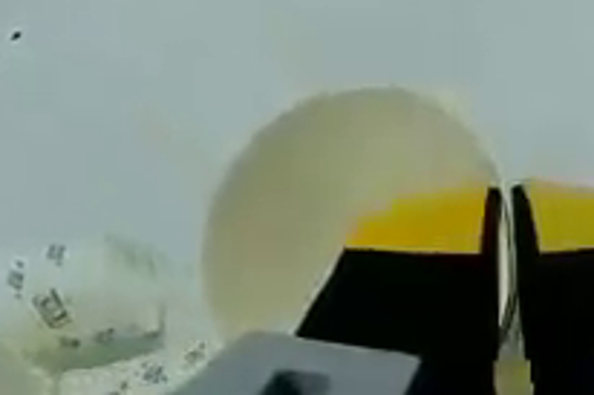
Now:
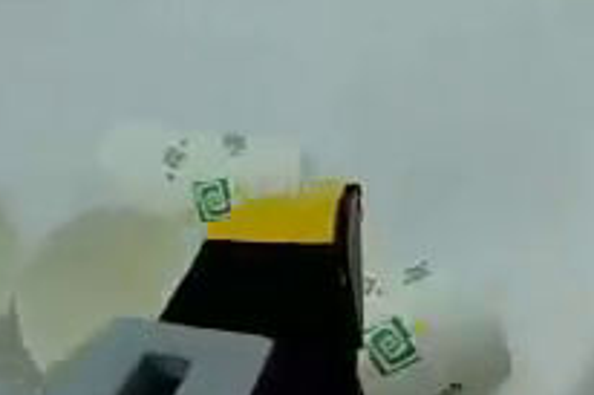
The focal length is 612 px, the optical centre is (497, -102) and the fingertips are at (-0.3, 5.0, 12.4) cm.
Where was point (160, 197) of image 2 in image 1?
[19, 314]
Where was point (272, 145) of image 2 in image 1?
[86, 245]
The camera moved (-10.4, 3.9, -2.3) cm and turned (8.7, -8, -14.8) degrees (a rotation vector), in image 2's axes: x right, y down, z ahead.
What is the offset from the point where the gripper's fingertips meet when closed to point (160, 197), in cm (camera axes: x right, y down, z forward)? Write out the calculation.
Match in image 1: (19, 314)
Lens distortion: too large to triangulate
Depth ≈ 18.9 cm
Right of the camera ≈ -13.1 cm
Down from the camera ≈ 11.6 cm
From the fingertips = (right, down, depth) − fingertips = (-13.1, 11.6, 18.9) − (-0.3, 5.0, 12.4) = (-12.8, 6.6, 6.5) cm
If I closed now, would that point be between the fingertips? no
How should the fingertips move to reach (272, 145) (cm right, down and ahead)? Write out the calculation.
Match in image 1: (86, 245)
Lens distortion: too large to triangulate
Depth ≈ 22.3 cm
Right of the camera ≈ -9.2 cm
Down from the camera ≈ 10.1 cm
From the fingertips = (right, down, depth) − fingertips = (-9.2, 10.1, 22.3) − (-0.3, 5.0, 12.4) = (-8.9, 5.1, 9.9) cm
If I closed now, would that point be between the fingertips? no
